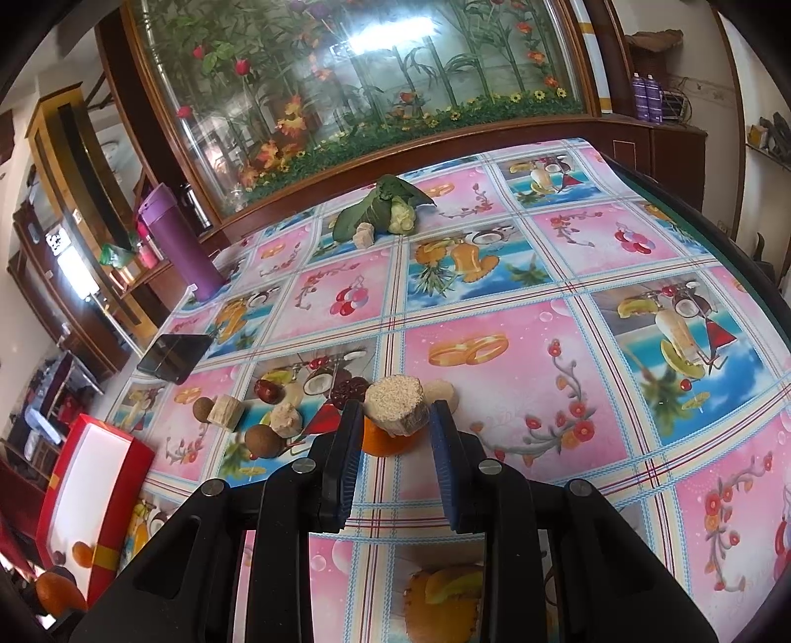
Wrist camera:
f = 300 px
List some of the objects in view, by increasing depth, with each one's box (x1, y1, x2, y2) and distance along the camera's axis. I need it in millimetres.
orange fruit: [362, 417, 421, 457]; 149 mm
brown round fruit: [244, 424, 286, 459]; 178 mm
beige cube: [207, 394, 245, 431]; 208 mm
brown round fruit: [254, 379, 283, 405]; 217 mm
brown round fruit: [192, 397, 215, 423]; 226 mm
cauliflower: [388, 196, 416, 234]; 340 mm
purple bottle: [139, 183, 225, 301]; 359 mm
green leaf: [333, 189, 377, 243]; 394 mm

